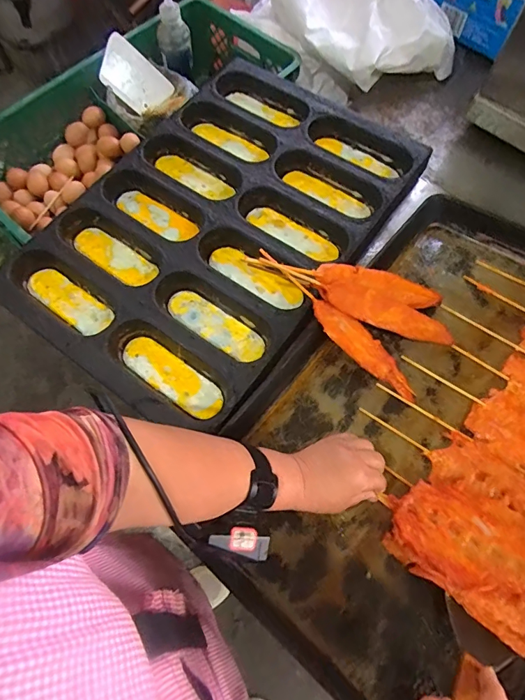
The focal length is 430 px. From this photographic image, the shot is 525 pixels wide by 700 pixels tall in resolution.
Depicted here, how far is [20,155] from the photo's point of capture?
834 mm

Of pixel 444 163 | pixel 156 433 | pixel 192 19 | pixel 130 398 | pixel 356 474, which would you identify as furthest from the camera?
pixel 192 19

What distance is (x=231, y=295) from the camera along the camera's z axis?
601mm

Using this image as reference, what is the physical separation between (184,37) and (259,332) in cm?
70.9

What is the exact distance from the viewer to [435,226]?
68.5cm

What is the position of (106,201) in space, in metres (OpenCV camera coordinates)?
(-0.247, -0.234, 0.679)

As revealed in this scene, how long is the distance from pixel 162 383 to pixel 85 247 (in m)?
0.268

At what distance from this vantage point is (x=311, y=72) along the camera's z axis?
3.012 ft

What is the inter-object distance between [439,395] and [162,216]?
50.0 centimetres

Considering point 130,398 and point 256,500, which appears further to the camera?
point 130,398

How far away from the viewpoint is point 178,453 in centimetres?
37.9

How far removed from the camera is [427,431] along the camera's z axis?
543mm

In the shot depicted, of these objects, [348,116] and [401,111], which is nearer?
[348,116]

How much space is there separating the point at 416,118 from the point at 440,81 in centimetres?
12.2

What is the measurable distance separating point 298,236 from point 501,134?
433 millimetres

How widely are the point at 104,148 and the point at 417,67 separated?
634 mm

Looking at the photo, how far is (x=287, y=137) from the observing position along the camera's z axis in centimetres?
71.5

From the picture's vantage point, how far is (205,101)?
0.751 m

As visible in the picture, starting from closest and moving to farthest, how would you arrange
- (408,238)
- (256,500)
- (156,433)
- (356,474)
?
(156,433), (256,500), (356,474), (408,238)

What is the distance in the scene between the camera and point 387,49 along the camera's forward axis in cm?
79.4

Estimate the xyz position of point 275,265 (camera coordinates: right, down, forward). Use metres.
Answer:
(0.016, -0.106, 0.546)

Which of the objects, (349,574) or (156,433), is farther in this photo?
(349,574)

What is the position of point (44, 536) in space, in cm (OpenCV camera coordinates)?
(-12.9, 11.1, 25.8)
